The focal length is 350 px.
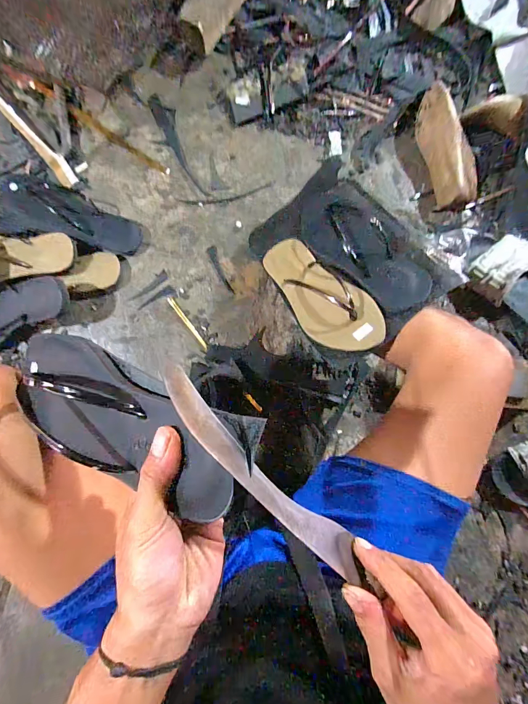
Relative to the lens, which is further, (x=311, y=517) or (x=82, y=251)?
(x=82, y=251)

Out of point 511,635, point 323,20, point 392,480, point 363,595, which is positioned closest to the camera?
point 363,595

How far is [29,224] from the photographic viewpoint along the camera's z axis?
62.7 cm

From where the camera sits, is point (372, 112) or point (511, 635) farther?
point (372, 112)

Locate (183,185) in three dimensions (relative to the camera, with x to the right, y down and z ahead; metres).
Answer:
(-0.158, -0.326, 0.684)

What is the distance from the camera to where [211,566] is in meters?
0.236

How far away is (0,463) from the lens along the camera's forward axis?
0.297m

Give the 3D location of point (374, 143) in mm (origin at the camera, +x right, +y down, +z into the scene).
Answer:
(221, -417, 699)

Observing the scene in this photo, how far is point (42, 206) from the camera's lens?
0.638 metres

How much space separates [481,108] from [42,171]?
0.852m

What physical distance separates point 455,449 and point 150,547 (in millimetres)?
333

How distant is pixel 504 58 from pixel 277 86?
45.7 centimetres

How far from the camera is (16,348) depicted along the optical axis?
0.599 metres

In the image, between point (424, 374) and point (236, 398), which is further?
point (236, 398)

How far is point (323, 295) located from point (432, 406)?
0.675 ft

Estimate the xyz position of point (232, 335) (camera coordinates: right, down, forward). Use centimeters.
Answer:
(-5.9, -3.2, 65.2)

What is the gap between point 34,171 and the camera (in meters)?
0.684

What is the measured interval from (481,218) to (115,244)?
27.99 inches

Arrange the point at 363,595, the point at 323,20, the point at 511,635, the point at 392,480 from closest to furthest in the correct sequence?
1. the point at 363,595
2. the point at 392,480
3. the point at 511,635
4. the point at 323,20

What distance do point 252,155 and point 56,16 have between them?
17.02 inches

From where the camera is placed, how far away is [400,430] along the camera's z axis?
416 mm

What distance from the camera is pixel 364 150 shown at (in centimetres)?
69.8

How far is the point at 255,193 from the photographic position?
685 millimetres
